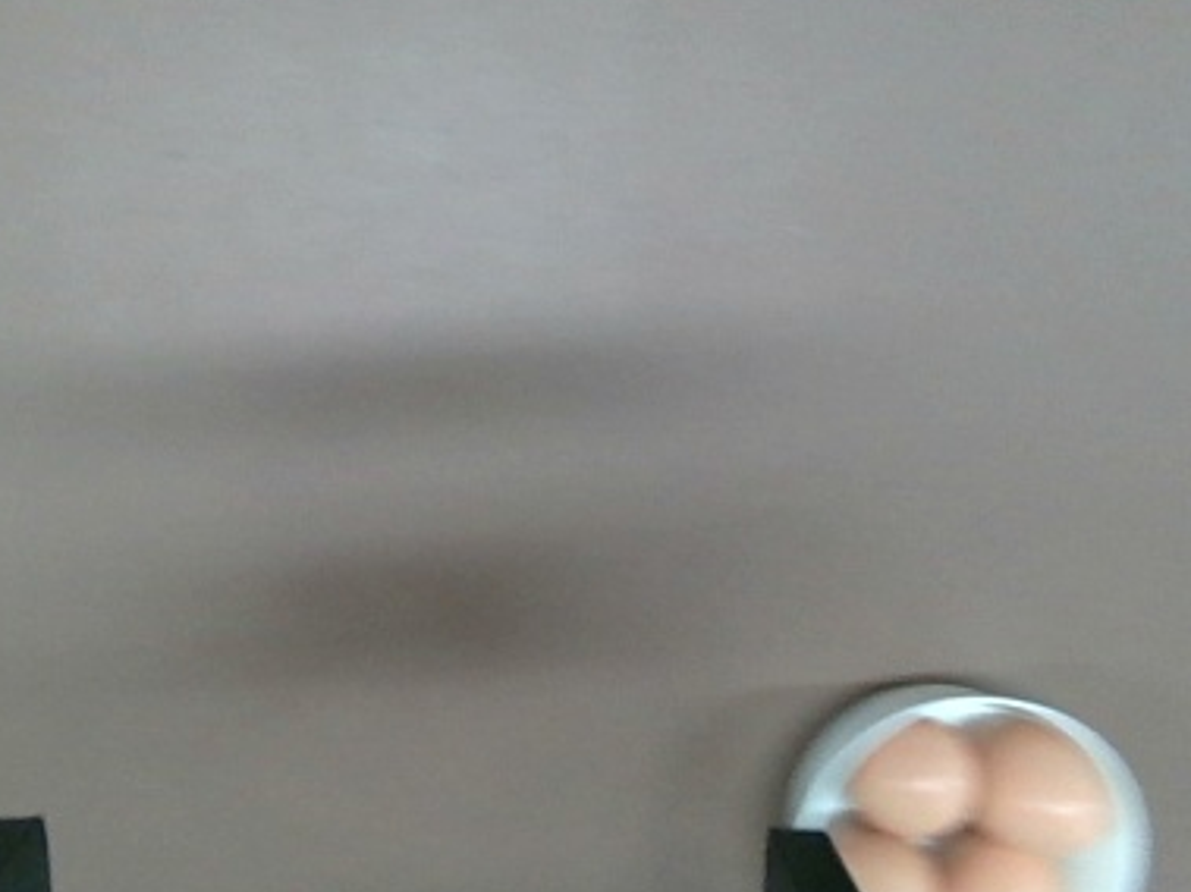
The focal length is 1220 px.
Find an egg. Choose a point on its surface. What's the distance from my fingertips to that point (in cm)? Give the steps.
Where the fingertips would meet: pixel (418, 852), depth ~ 16.4 cm
Egg: pixel (1044, 805), depth ~ 40.8 cm
Ahead = object depth - fingertip depth = 40.8 - 16.4 = 24.4 cm
Right of the fingertips ~ 19.5 cm
Down from the fingertips ~ 7.4 cm
Distance = sqrt(ahead**2 + right**2 + down**2) = sqrt(24.4**2 + 19.5**2 + 7.4**2) = 32.1 cm
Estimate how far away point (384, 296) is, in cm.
42.6
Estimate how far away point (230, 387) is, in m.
0.43
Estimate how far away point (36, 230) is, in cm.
41.7
